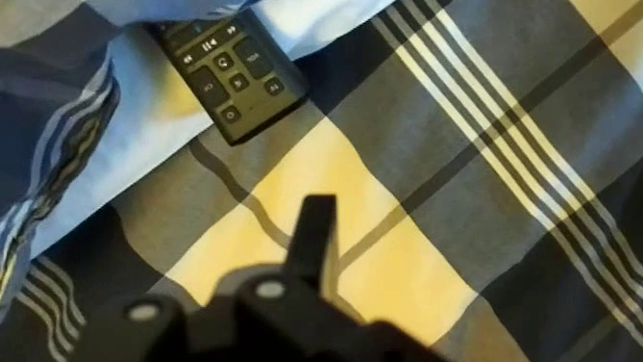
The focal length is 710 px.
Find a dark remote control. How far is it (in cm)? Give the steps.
Location: (241, 74)
Edge pixels: (191, 88), (267, 33)
Size in pixels = sqrt((267 - 191)^2 + (88 - 33)^2) = 94 px
Actual size: about 4.7 cm
Distance from the camera = focal length * actual size / size in pixels = 710 * 4.7 / 94 = 35.5 cm
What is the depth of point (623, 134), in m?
0.426
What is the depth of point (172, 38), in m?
0.341
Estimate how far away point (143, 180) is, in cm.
45.3
